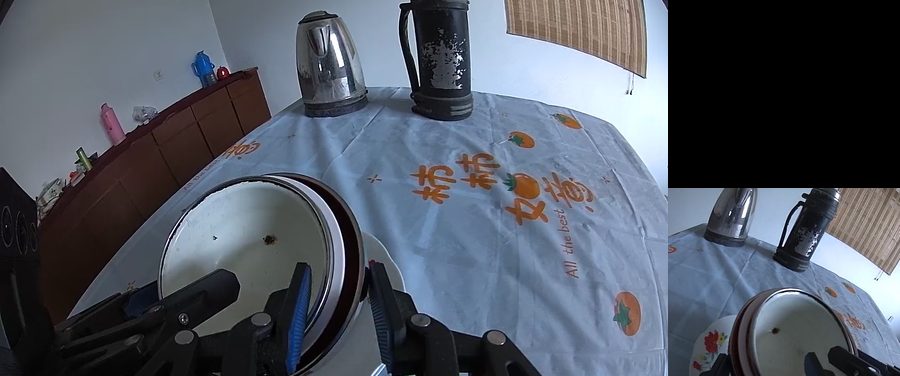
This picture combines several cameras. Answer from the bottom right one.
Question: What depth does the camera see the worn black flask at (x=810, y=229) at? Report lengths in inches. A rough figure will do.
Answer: about 20 in

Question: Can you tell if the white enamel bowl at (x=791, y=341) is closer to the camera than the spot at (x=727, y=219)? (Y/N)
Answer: Y

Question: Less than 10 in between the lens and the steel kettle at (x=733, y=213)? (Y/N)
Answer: N

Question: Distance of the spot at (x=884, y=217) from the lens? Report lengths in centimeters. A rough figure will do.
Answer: about 164 cm

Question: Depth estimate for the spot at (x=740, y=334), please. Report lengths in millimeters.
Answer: about 95 mm

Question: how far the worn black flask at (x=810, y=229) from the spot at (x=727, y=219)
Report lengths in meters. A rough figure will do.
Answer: about 0.27 m

